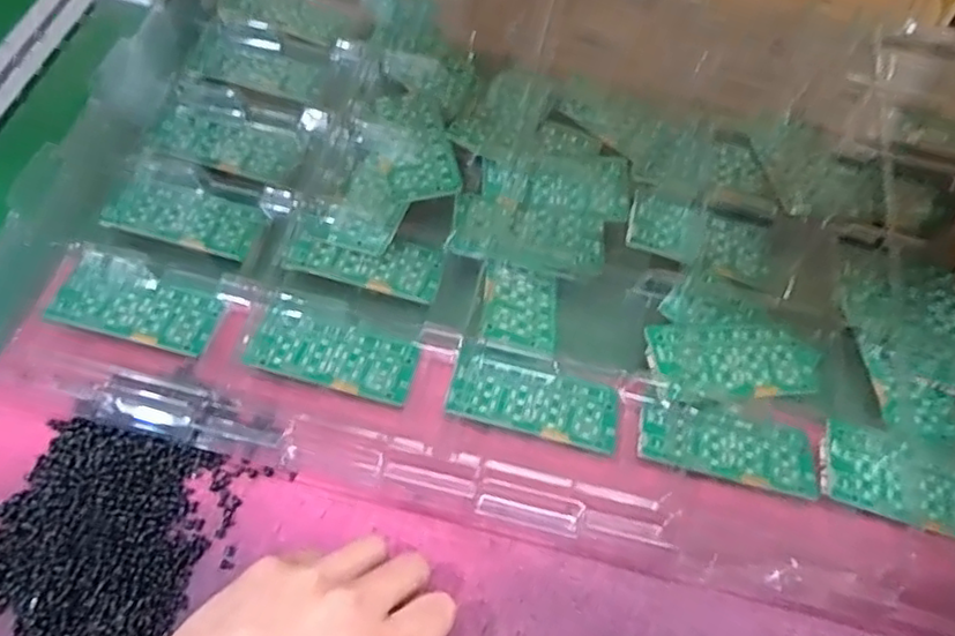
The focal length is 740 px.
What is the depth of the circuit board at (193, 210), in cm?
46.0
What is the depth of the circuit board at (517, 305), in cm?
44.2
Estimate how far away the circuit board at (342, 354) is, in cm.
41.7
